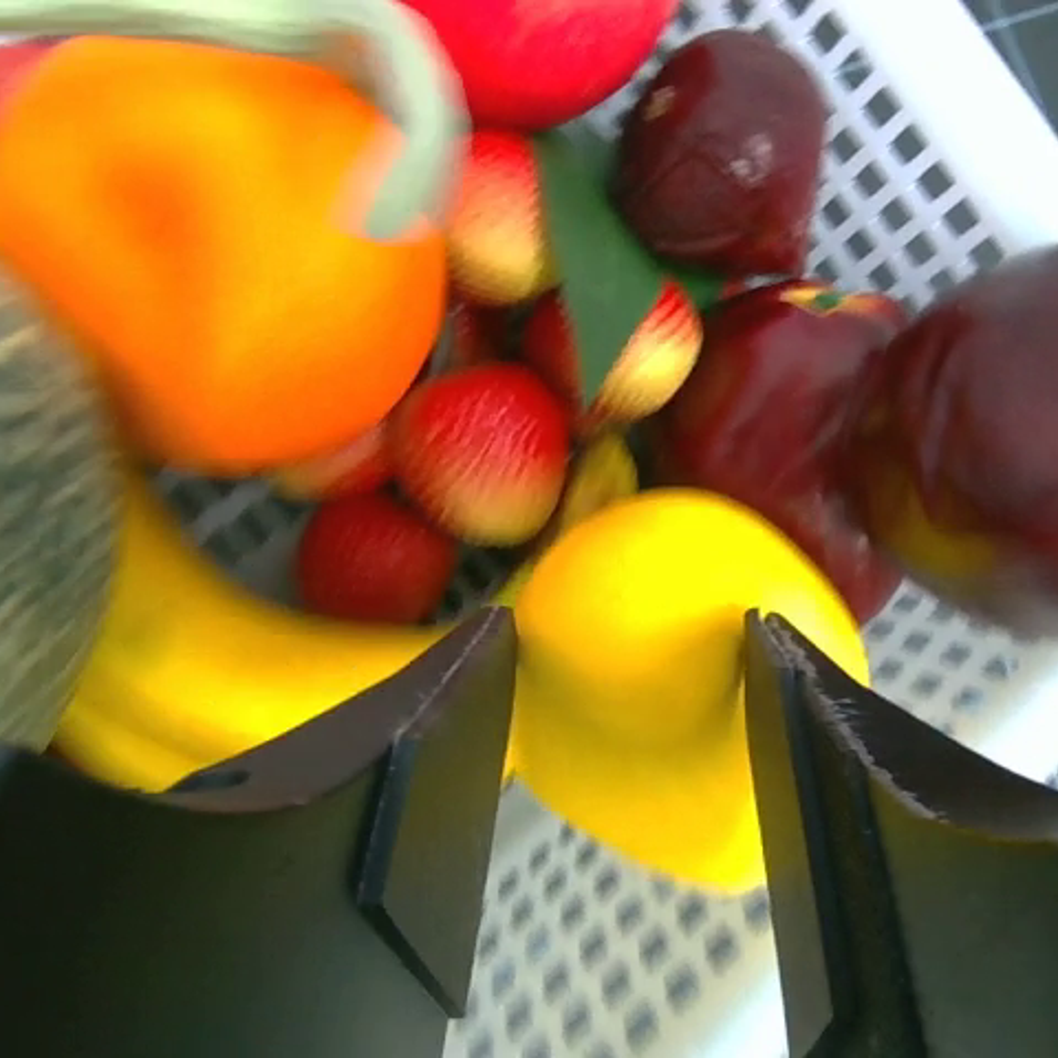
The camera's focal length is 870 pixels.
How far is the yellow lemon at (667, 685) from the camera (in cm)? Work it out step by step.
Physical size ~ 6.6 cm
Edge pixels: (591, 833), (756, 516)
Apparent size = sqrt((756 - 591)**2 + (833 - 516)**2) = 357 px
Depth = focal length * physical size / apparent size = 870 * 6.6 / 357 = 16.1 cm
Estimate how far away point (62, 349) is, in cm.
11.7
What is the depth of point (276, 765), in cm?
7.8
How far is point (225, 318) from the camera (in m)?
0.135
